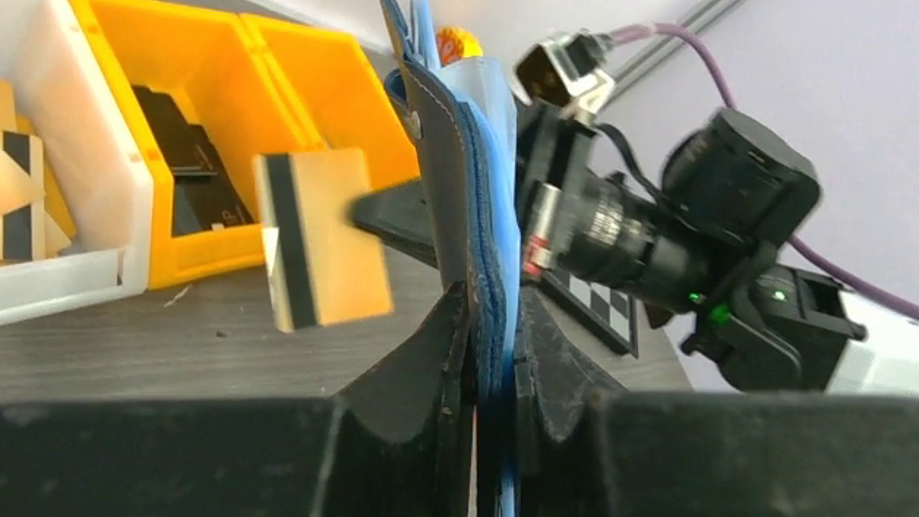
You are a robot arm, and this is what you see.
Figure out the length of the thin tan-gold credit card at [329, 289]. Answer in millimetres. Digits only.
Answer:
84
How wide does the hand have to open to take the thin tan-gold credit card at [329, 289], in millimetres? Digits only.
Answer:
44
How far into the scene is the thin tan-gold credit card at [329, 289], counting from the camera, in millimetres? Digits only.
Answer:
296
